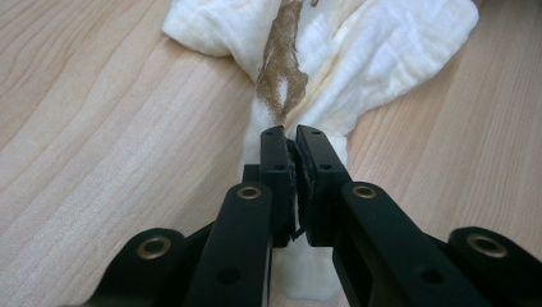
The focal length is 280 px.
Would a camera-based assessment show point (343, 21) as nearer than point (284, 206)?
No

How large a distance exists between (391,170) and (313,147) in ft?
0.24

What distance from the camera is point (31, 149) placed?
0.12m

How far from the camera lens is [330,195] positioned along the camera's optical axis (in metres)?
0.08

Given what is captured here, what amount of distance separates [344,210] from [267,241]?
0.075 ft

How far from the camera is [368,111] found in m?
0.15

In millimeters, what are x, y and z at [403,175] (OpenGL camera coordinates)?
(70, -12, -144)

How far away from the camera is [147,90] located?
0.444ft

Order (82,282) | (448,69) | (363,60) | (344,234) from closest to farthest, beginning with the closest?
(344,234) → (82,282) → (363,60) → (448,69)

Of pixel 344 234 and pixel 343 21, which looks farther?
pixel 343 21

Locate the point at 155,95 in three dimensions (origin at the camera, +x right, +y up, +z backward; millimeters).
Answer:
(-56, 28, -135)

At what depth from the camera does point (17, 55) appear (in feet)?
0.43

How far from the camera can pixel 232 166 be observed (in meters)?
0.13

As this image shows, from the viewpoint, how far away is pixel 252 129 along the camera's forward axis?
12.3 cm

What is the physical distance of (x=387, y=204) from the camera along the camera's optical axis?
0.224 ft

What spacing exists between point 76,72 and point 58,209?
66mm

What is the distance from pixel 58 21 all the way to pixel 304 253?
16.5 cm

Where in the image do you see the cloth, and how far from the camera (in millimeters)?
(385, 58), 143 millimeters
